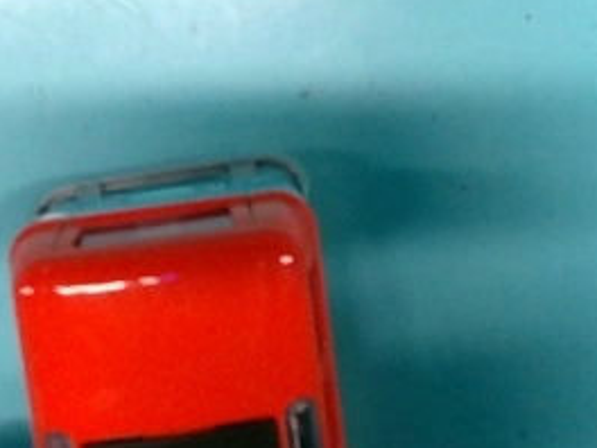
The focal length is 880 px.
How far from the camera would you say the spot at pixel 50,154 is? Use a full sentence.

The z-distance from the camera to the spot at pixel 50,154 is 17.1 cm.

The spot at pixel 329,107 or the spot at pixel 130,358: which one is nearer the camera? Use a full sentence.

The spot at pixel 329,107 and the spot at pixel 130,358 differ in depth, and the closer of them is the spot at pixel 130,358.

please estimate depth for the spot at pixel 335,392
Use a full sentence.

The z-distance from the camera to the spot at pixel 335,392 is 13.6 cm.

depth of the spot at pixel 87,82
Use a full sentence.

From the viewpoint of this photo, the spot at pixel 87,82 is 16.9 cm away.

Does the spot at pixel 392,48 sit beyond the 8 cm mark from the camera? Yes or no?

yes

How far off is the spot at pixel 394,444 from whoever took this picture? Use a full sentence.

In this image, the depth of the spot at pixel 394,444 is roughly 18.9 cm.

